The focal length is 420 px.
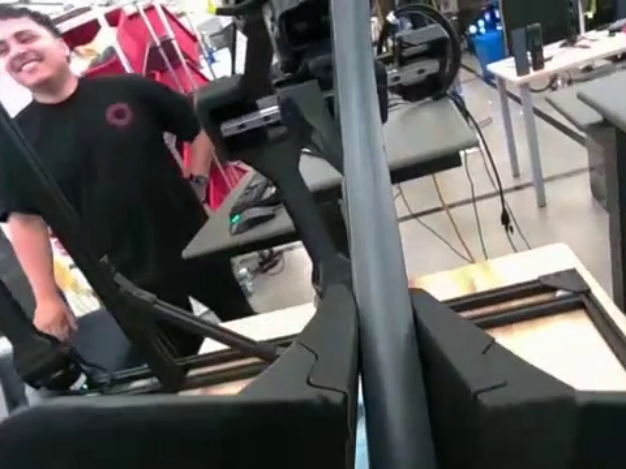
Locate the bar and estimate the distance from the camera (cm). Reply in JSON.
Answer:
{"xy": [365, 262], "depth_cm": 9.2}

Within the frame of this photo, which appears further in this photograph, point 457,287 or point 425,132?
point 425,132

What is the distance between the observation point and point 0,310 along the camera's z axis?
823 millimetres

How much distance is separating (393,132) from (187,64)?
6.537 ft

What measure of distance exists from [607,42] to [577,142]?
0.99 m

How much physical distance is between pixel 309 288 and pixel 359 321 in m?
2.43

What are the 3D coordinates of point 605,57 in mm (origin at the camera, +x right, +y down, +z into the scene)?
(1462, -883, 1979)

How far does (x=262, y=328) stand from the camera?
0.90 meters

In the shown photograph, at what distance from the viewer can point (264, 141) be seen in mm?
342

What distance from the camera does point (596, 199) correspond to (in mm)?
2237

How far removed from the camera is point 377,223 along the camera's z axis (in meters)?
0.10

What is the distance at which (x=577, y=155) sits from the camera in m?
2.75

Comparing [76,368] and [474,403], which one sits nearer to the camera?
[474,403]

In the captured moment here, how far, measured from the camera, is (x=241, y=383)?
0.76 meters

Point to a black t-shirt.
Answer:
(99, 171)

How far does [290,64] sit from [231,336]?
0.55 m

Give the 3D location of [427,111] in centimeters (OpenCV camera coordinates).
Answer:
(33.9, -36.4, 122.1)

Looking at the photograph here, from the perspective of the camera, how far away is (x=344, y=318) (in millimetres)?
82
